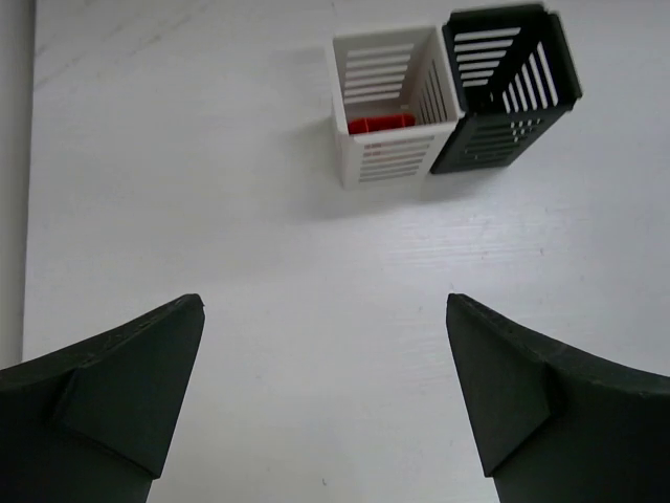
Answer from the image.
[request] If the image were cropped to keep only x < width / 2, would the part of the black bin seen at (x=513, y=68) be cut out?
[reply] yes
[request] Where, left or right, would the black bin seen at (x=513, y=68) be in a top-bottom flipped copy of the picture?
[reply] right
